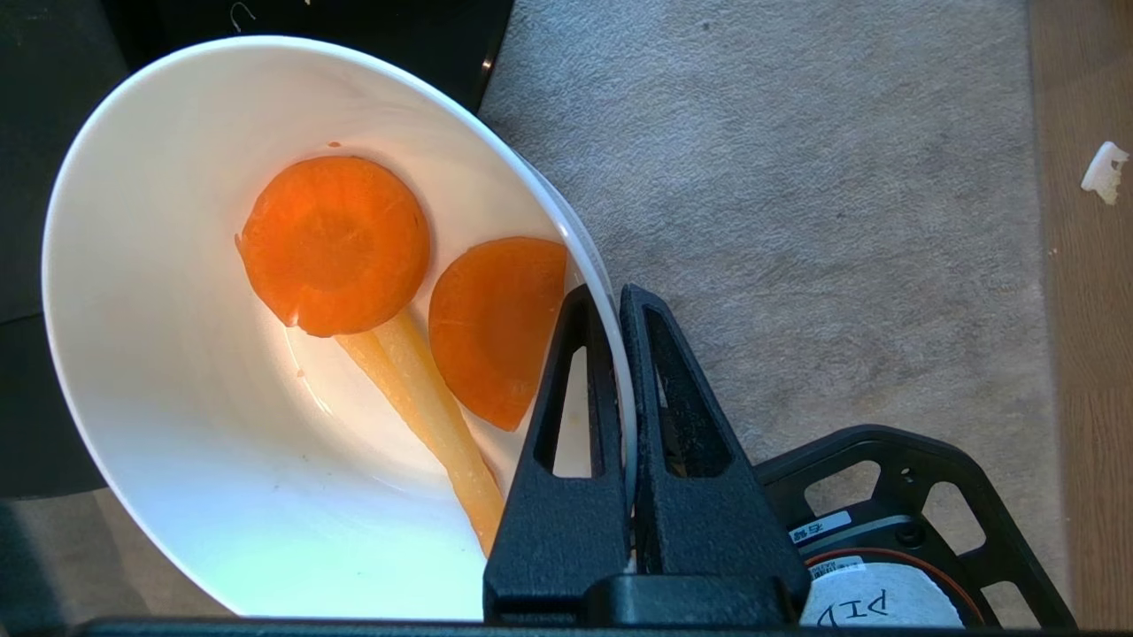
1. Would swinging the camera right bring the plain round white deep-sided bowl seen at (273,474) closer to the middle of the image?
no
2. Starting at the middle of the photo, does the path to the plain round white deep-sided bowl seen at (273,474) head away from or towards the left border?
towards
